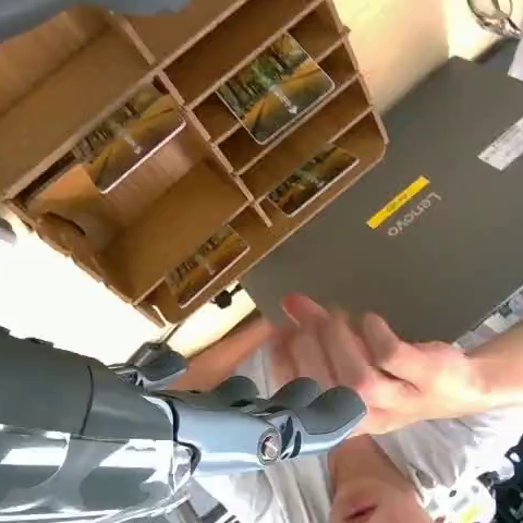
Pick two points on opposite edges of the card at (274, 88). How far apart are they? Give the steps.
True size ≈ 5.1 cm
Edges: (238, 119), (311, 58)
Size in the image = sqrt((311 - 238)^2 + (119 - 58)^2) = 95 px
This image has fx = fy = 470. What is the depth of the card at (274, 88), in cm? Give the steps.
Depth = focal length * true size / size in the image = 470 * 5.1 / 95 = 25.2 cm
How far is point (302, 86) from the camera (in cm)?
25.1
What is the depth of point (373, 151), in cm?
30.1
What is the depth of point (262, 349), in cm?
67.8
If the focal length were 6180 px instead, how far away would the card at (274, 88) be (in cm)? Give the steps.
Depth = focal length * true size / size in the image = 6180 * 5.1 / 95 = 331.8 cm
